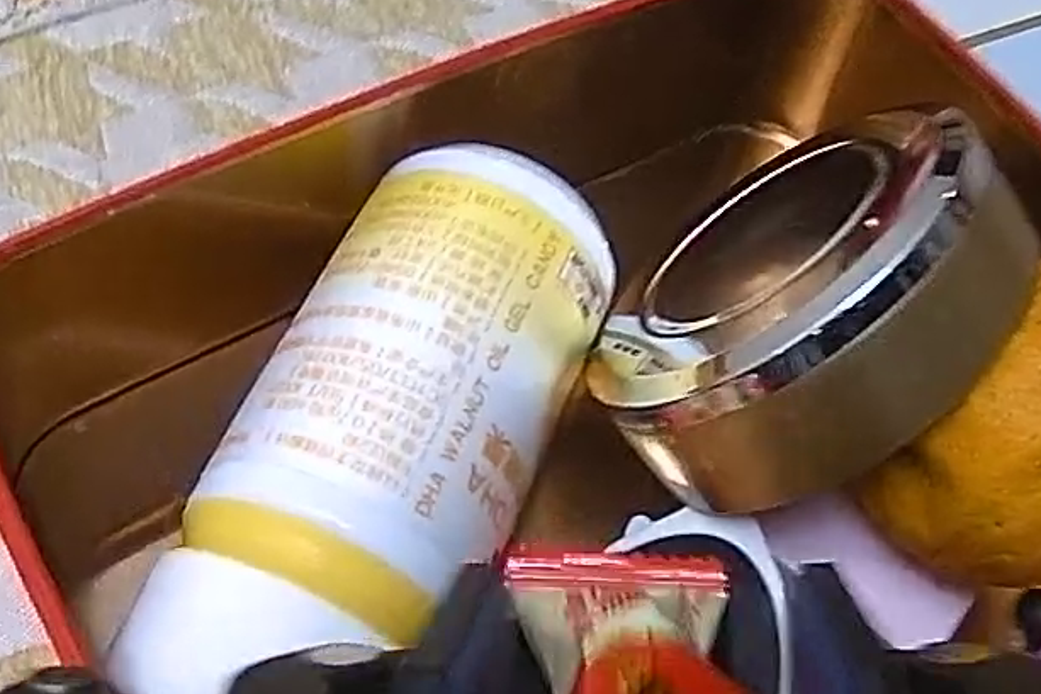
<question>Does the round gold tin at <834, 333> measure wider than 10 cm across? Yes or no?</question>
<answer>No</answer>
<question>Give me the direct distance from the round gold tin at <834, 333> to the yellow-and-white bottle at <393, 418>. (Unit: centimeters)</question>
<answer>6.2</answer>
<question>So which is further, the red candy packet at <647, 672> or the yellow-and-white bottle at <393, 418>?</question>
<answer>yellow-and-white bottle</answer>
